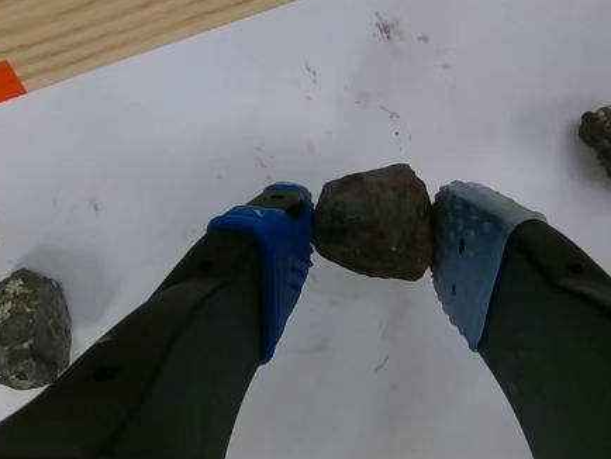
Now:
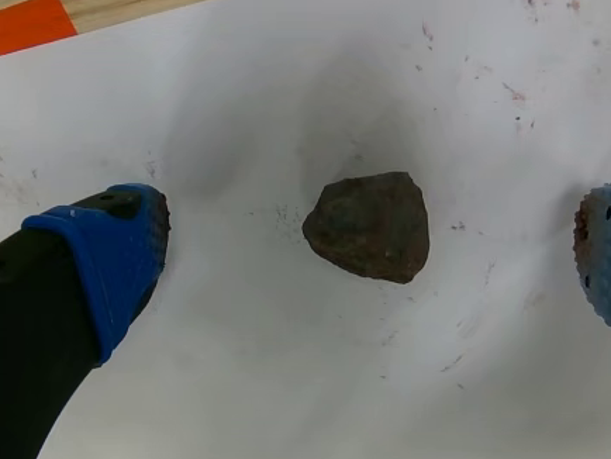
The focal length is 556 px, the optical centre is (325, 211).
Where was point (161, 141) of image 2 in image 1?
[101, 178]
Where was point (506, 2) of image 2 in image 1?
[369, 40]
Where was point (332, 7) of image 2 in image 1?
[232, 55]
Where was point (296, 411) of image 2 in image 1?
[245, 425]
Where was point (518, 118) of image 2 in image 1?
[397, 133]
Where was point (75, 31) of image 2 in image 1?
[25, 90]
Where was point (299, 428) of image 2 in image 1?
[250, 443]
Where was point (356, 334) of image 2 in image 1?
[290, 341]
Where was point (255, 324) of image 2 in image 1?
hidden
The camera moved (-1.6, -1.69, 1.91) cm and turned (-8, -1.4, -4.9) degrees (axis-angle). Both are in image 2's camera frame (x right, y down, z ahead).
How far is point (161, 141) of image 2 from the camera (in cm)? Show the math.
In image 1: (101, 178)
Lens distortion: small
Without the rotation = (101, 178) rotated by (8, 1.4, 4.9) degrees = (119, 81)
Disparity in y = 81 − 141 = -60 px
Pixels from centre = 81 − 211 = -130 px
Depth = (focal length × move down − pixels from centre × move ahead) ÷ disparity = (556 × (-1.69) − (-130) × 1.91) ÷ (-60) = (-939.64 − (-248.3)) ÷ (-60) = -691.34 ÷ (-60) = 11.5 cm
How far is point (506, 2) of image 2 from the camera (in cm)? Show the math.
In image 1: (369, 40)
Lens distortion: small
Without the rotation = (369, 40) rotated by (8, 1.4, 4.9) degrees = (404, -45)
Disparity in x = 404 − 506 = -102 px
Pixels from centre = 404 − 325 = 79 px
Depth = (focal length × move right − pixels from centre × move ahead) ÷ disparity = (556 × (-1.6) − 79 × 1.91) ÷ (-102) = (-889.6 − 150.89) ÷ (-102) = -1040.49 ÷ (-102) = 10.2 cm
